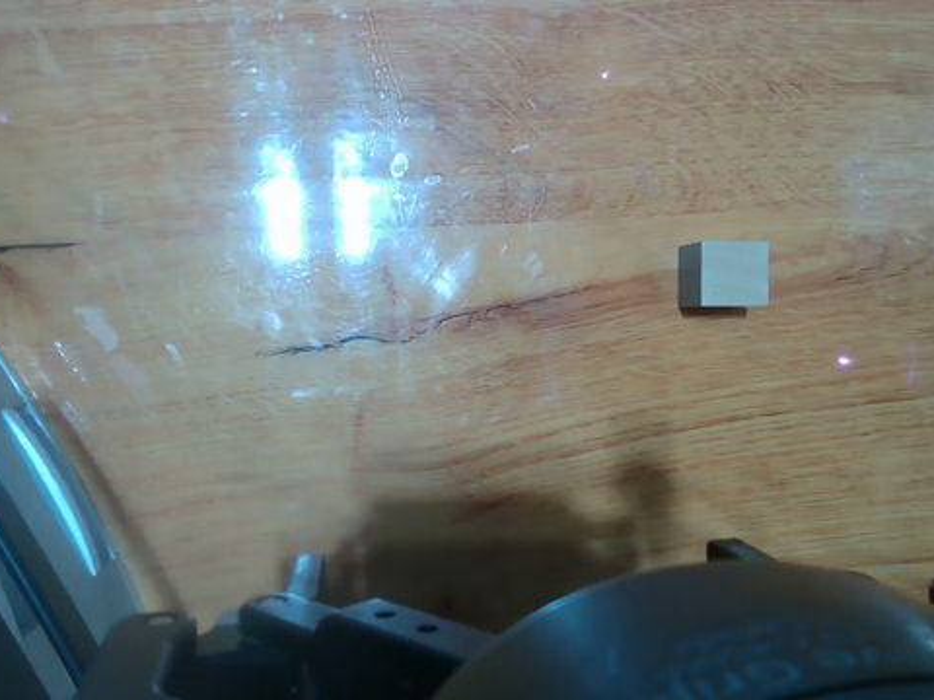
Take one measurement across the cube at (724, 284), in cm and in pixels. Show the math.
Actual span ≈ 3.0 cm
Opposite edges: (724, 242), (724, 308)
Span in the image = 308 - 242 = 66 px
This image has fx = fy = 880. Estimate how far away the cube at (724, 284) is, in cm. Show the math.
Distance = focal length × actual span / span in the image = 880 × 3.0 / 66 = 40.0 cm
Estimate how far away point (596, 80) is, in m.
0.42
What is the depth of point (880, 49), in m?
0.42
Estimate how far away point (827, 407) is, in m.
0.43
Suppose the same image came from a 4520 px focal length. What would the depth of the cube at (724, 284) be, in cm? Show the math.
Distance = focal length × actual span / span in the image = 4520 × 3.0 / 66 = 205.5 cm
